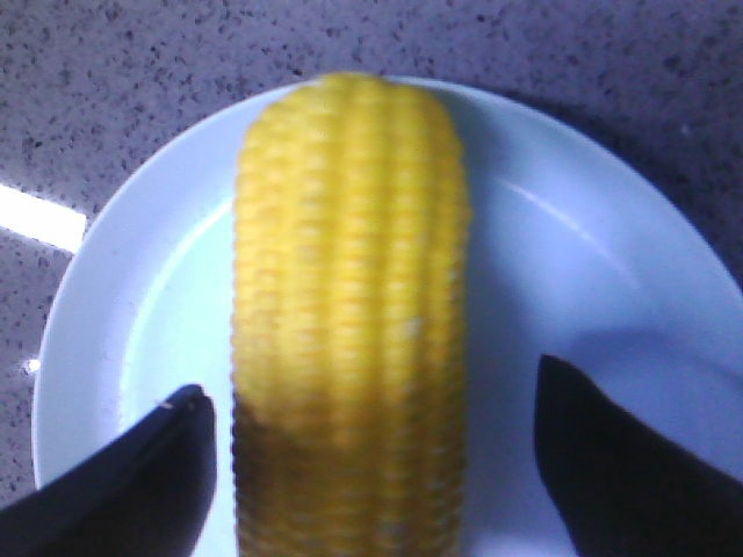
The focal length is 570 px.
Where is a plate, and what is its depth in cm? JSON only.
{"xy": [589, 273], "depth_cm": 13.3}
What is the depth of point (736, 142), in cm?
13.0
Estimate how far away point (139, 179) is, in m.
0.150
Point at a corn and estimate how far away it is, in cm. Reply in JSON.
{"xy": [352, 209], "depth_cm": 10.4}
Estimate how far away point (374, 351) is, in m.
0.106
